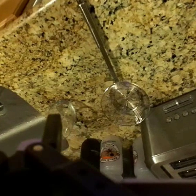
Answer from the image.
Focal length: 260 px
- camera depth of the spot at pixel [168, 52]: 27 inches
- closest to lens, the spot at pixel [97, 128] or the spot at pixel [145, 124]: The spot at pixel [145, 124]
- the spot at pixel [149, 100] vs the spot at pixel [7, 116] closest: The spot at pixel [149, 100]
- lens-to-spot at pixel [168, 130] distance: 27 inches
